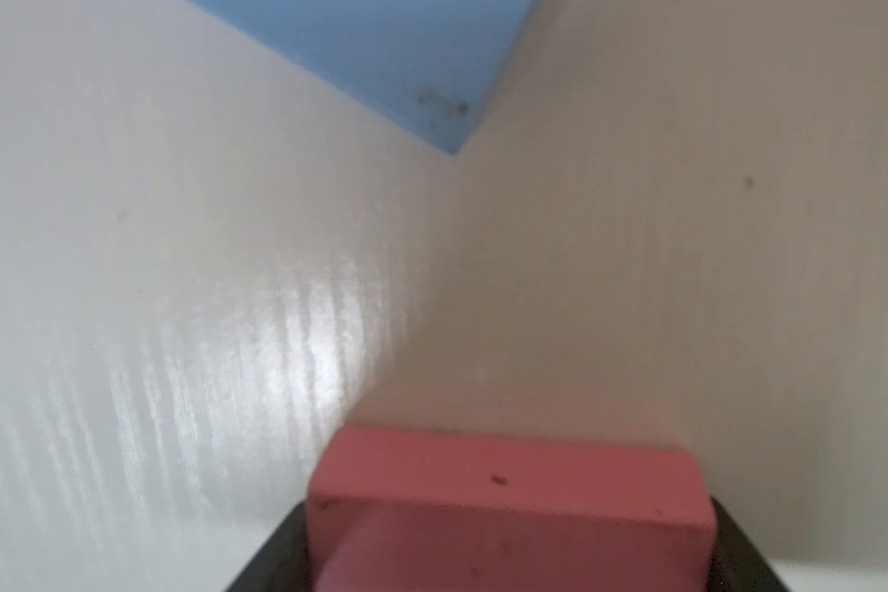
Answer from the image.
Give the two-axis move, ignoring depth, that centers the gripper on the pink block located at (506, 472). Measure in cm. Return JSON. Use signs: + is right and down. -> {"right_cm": 0.1, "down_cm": -2.1}
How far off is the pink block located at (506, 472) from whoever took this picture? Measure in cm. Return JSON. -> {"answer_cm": 8.2}
